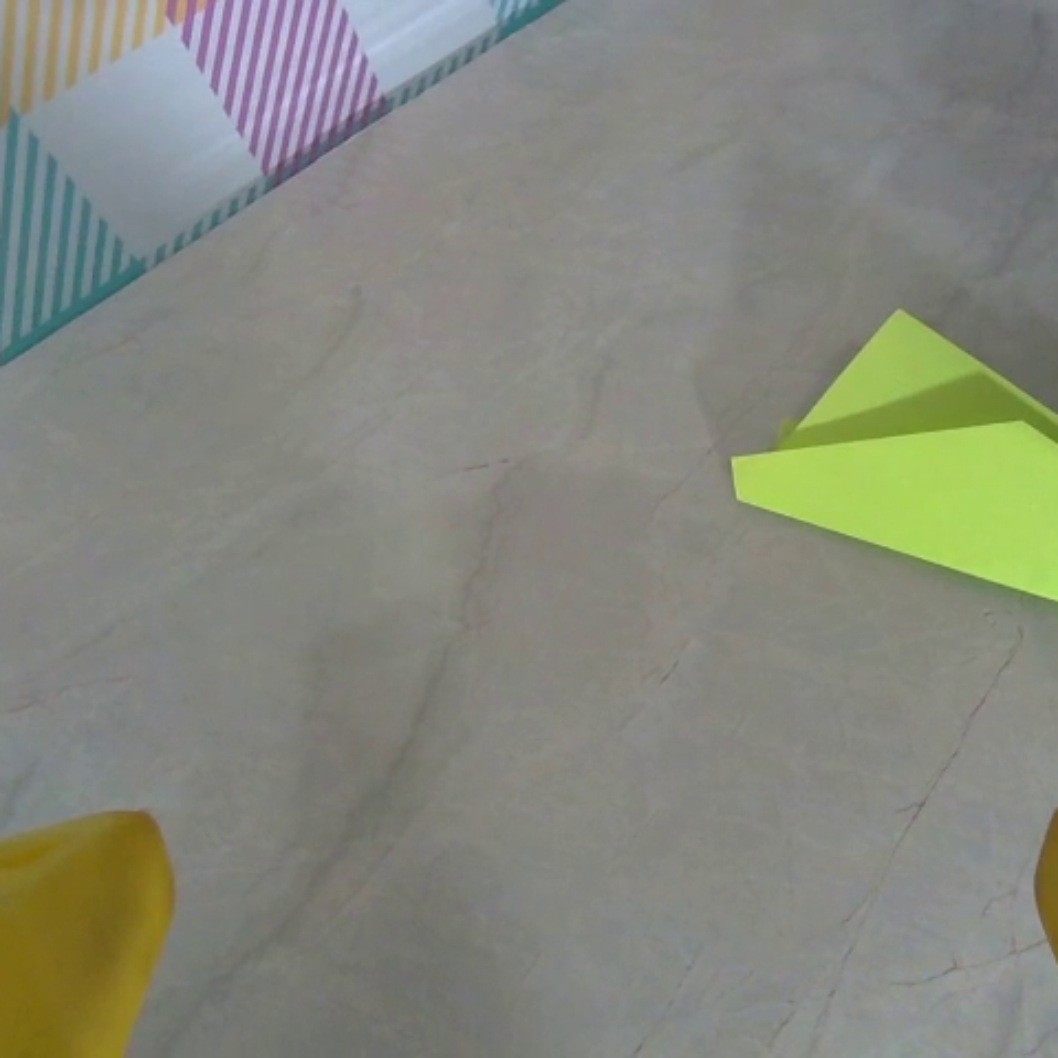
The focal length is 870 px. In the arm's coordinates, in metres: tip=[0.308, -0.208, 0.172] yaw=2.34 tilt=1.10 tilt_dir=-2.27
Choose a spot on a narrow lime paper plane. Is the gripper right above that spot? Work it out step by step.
Narrow lime paper plane: pixel (926, 461)
Going straight down, the gripper lands at: (729, 1030)
Offset right in the picture ≈ 0.076 m
Offset up in the picture ≈ 0.138 m
Picture right, in the arm's axes = (cos(yaw), sin(yaw)) = (cos(2.34), sin(2.34)) = (-0.696, 0.718)
Picture up, in the arm's axes = (-sin(yaw), cos(yaw)) = (-0.718, -0.696)
Move = offset right × picture right + offset up × picture up = 0.076 × (-0.696, 0.718) + 0.138 × (-0.718, -0.696) = (-0.152, -0.041) m
Goal = tip + move = (0.308, -0.208) + (-0.152, -0.041) = (0.156, -0.249) m
Length of the move = √((-0.152)² + (-0.041)²) = 0.157 m
Lined up (within 0.02 m)? 0.157 ≥ 0.02, so no
